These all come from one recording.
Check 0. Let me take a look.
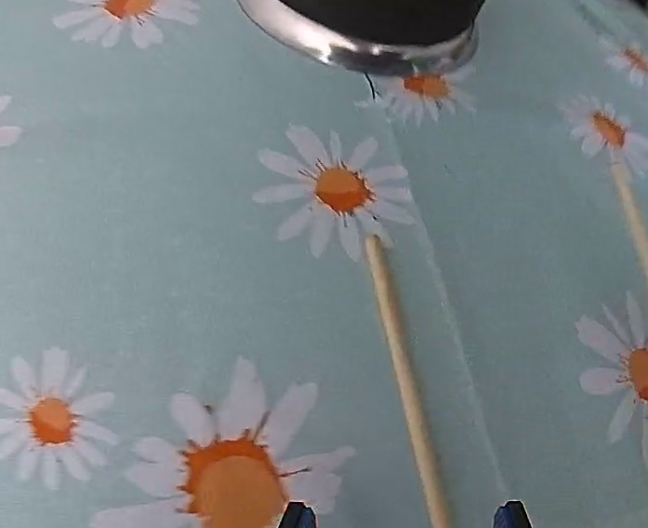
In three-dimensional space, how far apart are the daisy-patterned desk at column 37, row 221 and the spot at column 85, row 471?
7.9 cm

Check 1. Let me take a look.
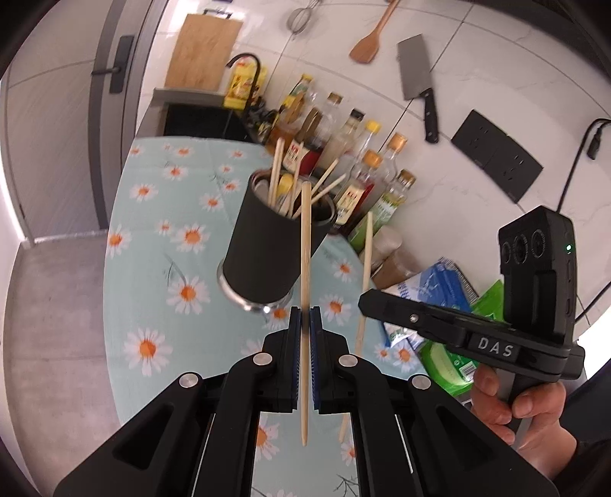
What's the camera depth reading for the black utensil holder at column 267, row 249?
24.8 cm

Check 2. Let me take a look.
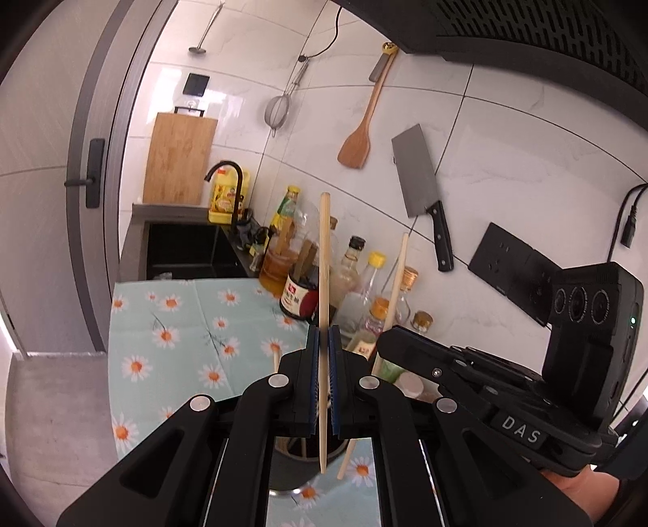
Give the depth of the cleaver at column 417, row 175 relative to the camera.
43.3 cm

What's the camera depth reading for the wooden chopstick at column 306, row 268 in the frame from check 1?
13.6 cm

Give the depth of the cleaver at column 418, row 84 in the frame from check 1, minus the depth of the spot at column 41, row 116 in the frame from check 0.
18.0 cm

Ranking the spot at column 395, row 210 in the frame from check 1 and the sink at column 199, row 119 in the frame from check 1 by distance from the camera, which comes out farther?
The sink at column 199, row 119 in the frame from check 1

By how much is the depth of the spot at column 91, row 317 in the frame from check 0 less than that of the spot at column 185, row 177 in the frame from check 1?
29.2 cm

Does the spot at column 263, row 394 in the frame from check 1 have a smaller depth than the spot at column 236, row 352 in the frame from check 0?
Yes

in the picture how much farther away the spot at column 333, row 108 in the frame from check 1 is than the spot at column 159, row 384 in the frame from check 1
32.1 cm

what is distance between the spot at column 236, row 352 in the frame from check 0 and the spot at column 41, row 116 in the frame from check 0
11.5 cm

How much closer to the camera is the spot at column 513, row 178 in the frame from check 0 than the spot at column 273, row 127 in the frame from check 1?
42.7 cm

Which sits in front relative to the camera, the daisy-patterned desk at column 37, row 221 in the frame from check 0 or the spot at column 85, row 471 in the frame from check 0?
The spot at column 85, row 471 in the frame from check 0

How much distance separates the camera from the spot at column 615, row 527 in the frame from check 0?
15.6 cm

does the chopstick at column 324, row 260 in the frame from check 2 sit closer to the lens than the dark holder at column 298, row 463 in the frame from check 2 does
Yes

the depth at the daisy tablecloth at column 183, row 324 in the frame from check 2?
46.0 cm

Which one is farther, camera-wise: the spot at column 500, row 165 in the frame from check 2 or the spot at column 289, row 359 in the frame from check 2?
The spot at column 500, row 165 in the frame from check 2

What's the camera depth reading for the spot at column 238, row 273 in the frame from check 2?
78.9 cm

